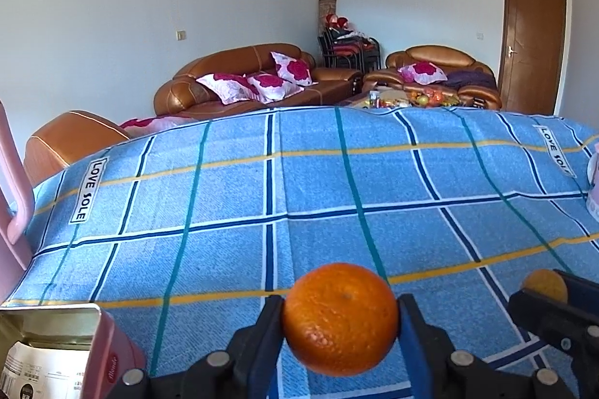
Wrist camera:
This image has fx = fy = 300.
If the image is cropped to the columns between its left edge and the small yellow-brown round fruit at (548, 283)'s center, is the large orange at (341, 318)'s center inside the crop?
Yes

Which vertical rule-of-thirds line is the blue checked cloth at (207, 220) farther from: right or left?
Right

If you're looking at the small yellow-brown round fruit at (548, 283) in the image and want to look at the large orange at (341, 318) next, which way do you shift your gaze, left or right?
Left

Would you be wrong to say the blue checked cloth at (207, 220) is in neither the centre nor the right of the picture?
No

